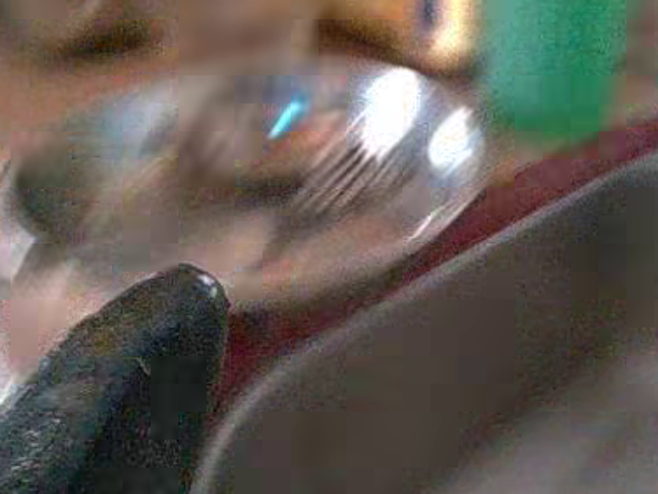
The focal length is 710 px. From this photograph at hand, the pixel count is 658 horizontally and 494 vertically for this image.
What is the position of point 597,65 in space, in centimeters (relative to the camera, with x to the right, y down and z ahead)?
(11.2, -7.6, 28.7)

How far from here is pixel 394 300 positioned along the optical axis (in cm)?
25.3

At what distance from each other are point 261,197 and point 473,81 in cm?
13.5

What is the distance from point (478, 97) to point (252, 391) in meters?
0.19

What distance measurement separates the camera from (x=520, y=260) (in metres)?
0.29

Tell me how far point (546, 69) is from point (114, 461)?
268mm

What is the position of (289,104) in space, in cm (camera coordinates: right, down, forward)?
(-1.6, -6.0, 30.1)

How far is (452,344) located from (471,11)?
152 millimetres

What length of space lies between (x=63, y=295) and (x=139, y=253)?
4.1 centimetres

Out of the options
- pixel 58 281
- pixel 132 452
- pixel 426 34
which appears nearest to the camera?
pixel 132 452

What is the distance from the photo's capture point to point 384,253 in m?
0.21

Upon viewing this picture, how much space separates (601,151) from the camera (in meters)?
0.31

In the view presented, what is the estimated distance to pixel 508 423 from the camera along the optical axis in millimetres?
342

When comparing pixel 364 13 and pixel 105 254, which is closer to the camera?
pixel 105 254

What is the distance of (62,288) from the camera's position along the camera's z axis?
21.2cm

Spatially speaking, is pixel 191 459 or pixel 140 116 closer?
pixel 191 459

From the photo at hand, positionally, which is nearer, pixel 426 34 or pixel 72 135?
pixel 72 135

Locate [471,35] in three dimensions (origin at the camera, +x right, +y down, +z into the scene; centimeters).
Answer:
(6.7, -9.9, 32.8)

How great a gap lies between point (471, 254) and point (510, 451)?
0.419 ft

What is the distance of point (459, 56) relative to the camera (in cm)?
34.0

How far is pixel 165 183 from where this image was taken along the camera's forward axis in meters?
0.28

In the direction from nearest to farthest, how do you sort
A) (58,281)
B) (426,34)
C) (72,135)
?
(58,281) < (72,135) < (426,34)

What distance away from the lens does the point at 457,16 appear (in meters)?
0.33
